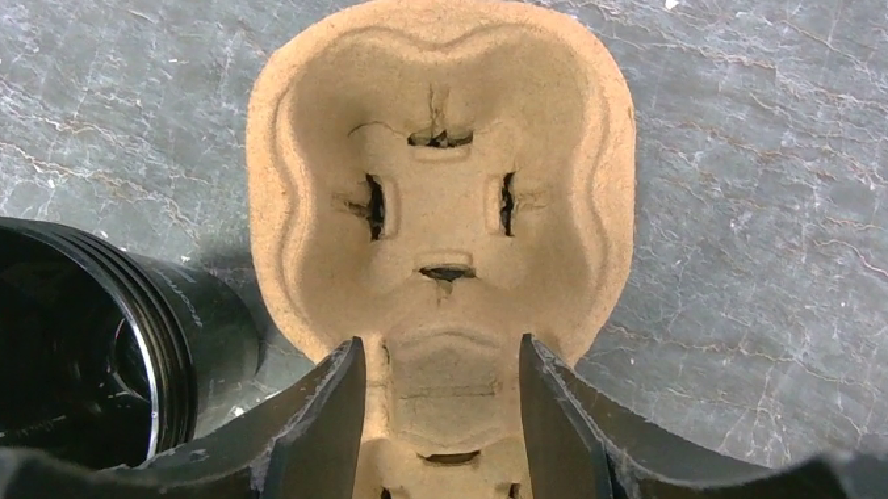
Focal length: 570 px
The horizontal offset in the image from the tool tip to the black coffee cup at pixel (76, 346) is 5.1 inches left.
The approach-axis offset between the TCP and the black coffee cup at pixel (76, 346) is 1.1 inches.
